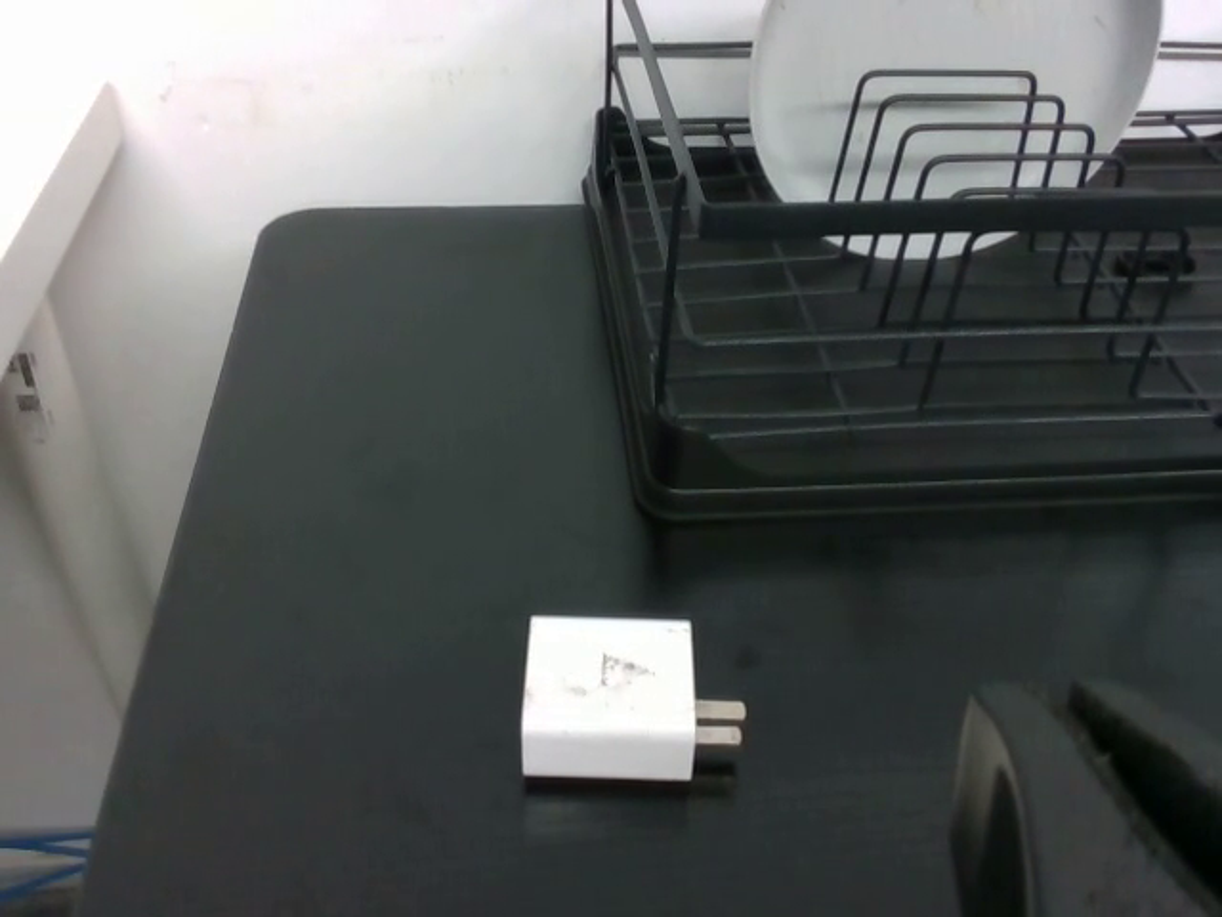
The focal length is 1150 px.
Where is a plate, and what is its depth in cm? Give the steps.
Location: (1089, 52)
Edges: (751, 101), (1140, 101)
Size in pixels = 1140 − 751 = 389 px
Physical size ≈ 19.0 cm
Distance from the camera = focal length × physical size ÷ size in pixels = 1150 × 19.0 ÷ 389 = 56.2 cm
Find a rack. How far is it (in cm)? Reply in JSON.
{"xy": [799, 373], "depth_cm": 52.5}
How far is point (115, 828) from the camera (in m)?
0.363
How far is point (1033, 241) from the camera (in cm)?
63.3
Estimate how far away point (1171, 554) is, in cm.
45.7
